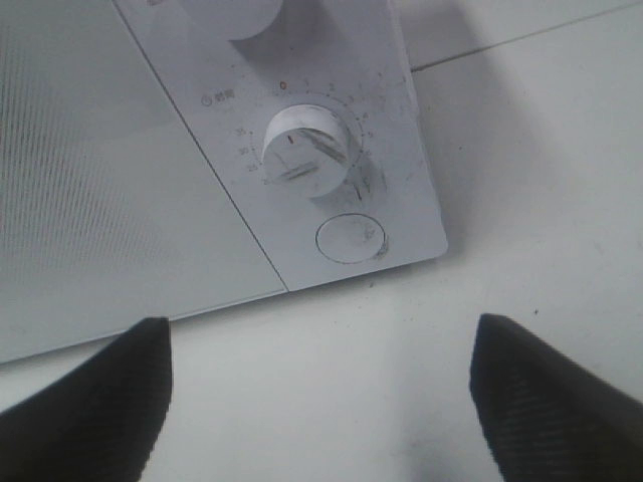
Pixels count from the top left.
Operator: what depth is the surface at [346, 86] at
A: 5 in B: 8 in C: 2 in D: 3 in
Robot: B
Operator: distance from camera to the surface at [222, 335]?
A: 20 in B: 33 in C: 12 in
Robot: C
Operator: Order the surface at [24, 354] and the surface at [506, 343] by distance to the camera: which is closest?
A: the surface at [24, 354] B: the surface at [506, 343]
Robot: B
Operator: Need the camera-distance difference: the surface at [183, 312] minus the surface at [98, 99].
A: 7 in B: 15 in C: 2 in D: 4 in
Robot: D
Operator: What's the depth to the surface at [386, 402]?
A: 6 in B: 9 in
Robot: B
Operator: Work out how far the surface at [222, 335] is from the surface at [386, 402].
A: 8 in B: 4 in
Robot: B
